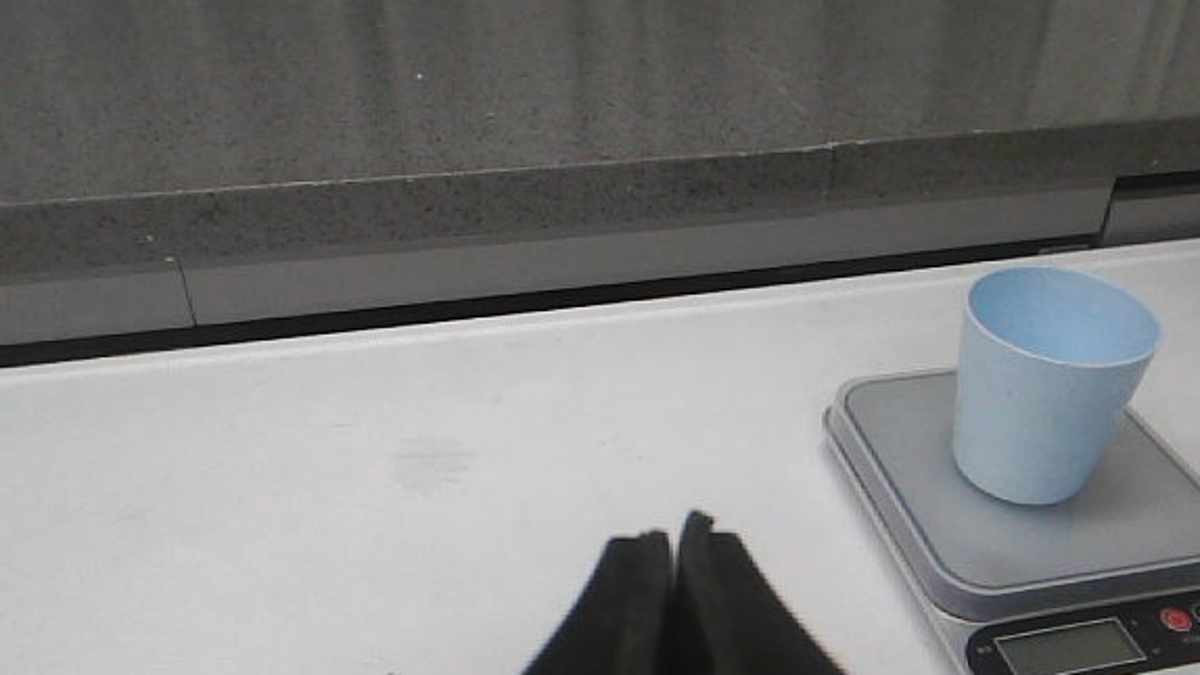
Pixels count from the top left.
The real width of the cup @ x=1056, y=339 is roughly 0.068m.
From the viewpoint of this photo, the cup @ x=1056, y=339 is 0.451m away.
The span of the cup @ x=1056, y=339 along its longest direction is 0.102m.
